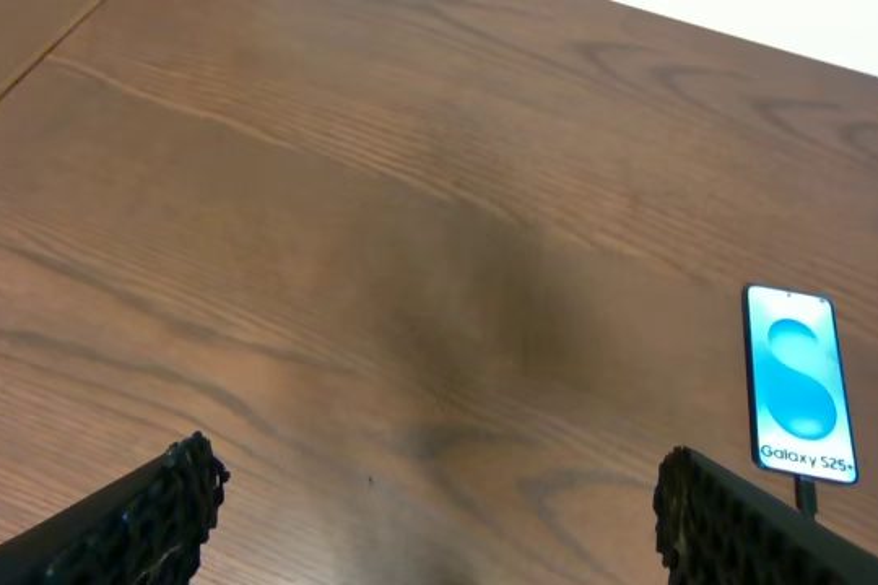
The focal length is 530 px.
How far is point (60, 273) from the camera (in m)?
0.438
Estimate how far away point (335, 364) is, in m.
0.415
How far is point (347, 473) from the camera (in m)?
0.380
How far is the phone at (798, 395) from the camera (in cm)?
43.8
